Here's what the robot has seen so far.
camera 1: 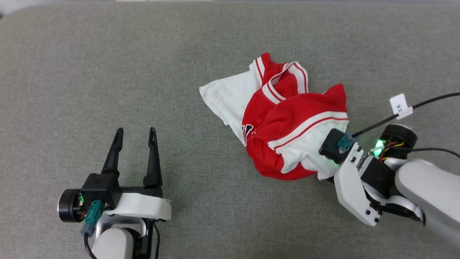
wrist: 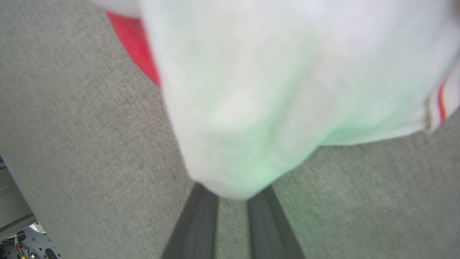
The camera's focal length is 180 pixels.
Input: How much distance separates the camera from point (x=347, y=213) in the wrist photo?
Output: 3.7 inches
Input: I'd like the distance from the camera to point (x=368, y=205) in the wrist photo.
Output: 3.7 inches
